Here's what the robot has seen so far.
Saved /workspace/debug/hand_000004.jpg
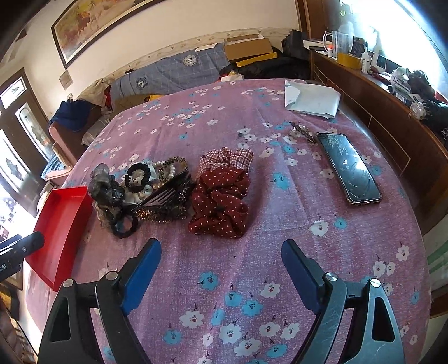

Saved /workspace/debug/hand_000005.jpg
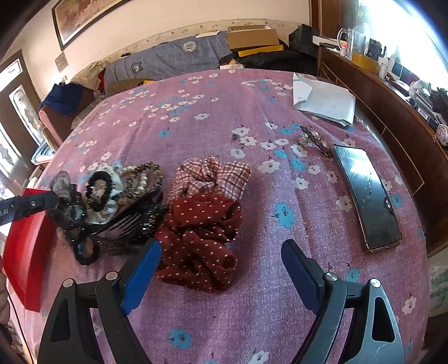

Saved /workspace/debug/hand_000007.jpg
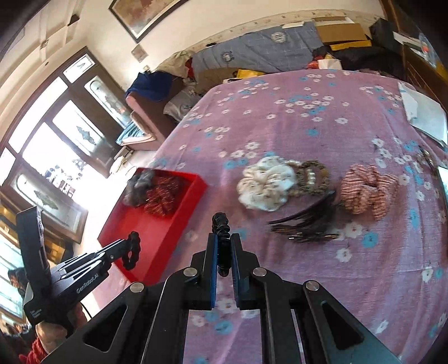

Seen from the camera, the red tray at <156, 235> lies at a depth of 12.5 inches.
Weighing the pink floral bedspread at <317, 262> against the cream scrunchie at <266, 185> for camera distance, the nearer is the pink floral bedspread.
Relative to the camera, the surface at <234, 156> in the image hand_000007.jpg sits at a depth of 13.6 inches.
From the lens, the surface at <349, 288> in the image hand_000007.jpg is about 5.4 inches away.
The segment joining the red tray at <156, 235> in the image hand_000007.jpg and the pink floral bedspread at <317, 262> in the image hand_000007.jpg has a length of 11.2 inches.
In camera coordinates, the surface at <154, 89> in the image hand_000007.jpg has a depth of 57.1 inches.
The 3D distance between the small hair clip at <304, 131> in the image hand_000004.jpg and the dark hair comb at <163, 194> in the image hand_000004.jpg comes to 10.9 inches.
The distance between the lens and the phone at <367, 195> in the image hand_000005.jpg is 6.3 inches.
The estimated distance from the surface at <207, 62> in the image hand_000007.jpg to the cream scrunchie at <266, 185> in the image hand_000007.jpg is 74.2 inches.
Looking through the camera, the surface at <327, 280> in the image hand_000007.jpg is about 6.2 inches away.
